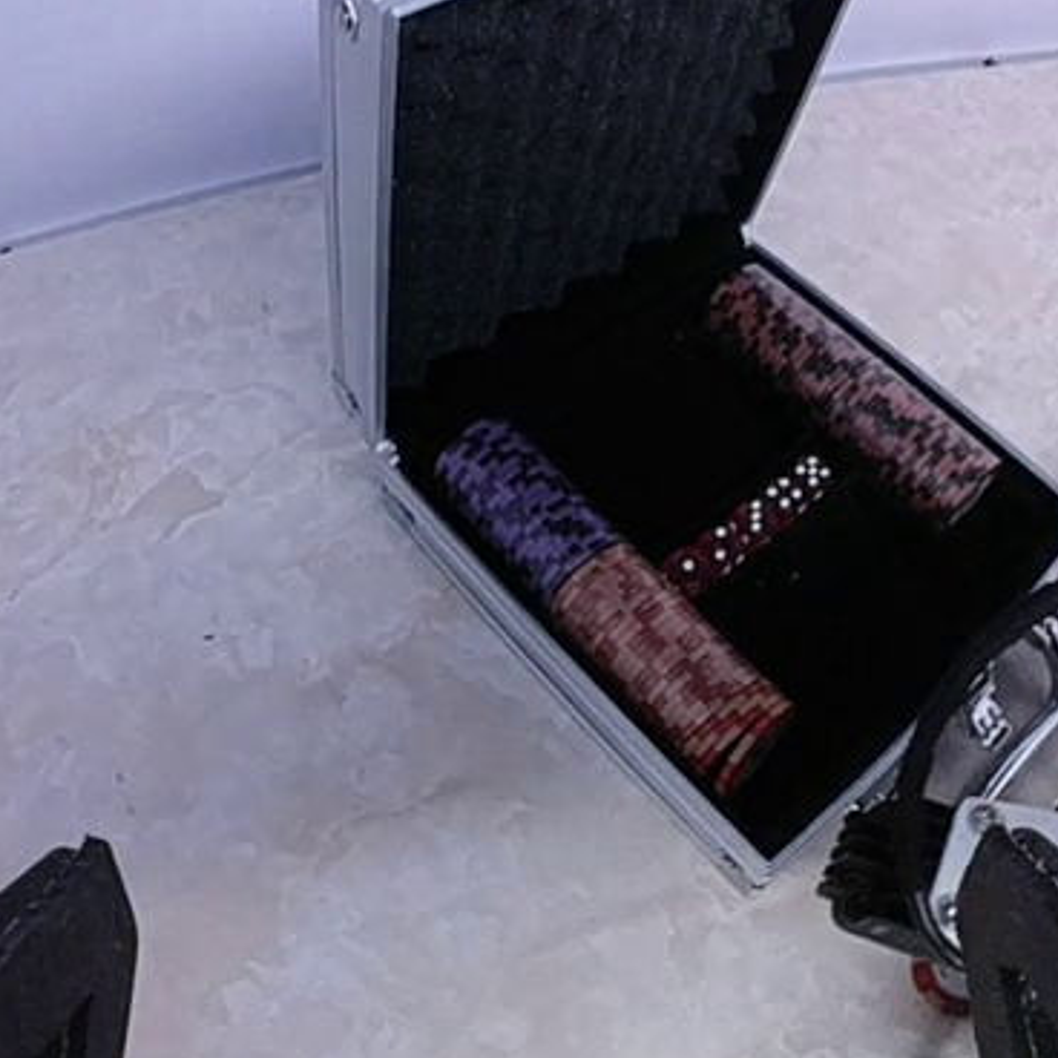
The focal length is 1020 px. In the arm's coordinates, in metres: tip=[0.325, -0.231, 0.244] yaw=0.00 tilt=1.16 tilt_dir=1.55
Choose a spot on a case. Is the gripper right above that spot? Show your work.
Case: pixel (573, 58)
Where the gripper would land: (507, 1054)
Error right in the image ≈ 0.016 m
Error up in the image ≈ 0.245 m
Image right, in the arm's axes = (cos(yaw), sin(yaw)) = (cos(0.00), sin(0.00)) = (1.000, 0.000)
Image up, in the arm's axes = (-sin(yaw), cos(yaw)) = (0.000, 1.000)
Move = error right * image right + error up * image up = 0.016 * (1.000, 0.000) + 0.245 * (0.000, 1.000) = (0.016, 0.245) m
Target = tip + move = (0.325, -0.231) + (0.016, 0.245) = (0.341, 0.014) m
Distance to move = sqrt(0.016^2 + 0.245^2) = 0.246 m
Lined up (within 0.02 m)? 0.246 >= 0.02, so no
